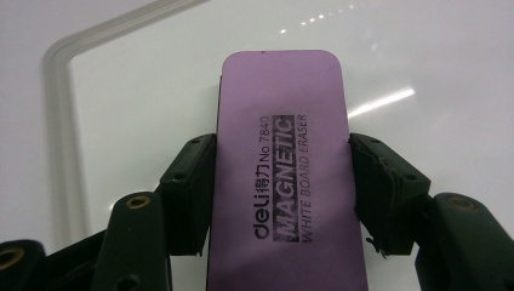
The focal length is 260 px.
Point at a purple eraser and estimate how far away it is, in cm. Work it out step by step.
Location: (286, 239)
Endpoints: (216, 170), (352, 170)
Size in the image = 352 − 216 = 136 px
True size ≈ 4.5 cm
Depth = focal length × true size ÷ size in the image = 260 × 4.5 ÷ 136 = 8.6 cm
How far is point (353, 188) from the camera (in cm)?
8.4
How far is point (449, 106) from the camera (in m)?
0.127
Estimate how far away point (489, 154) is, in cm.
11.6
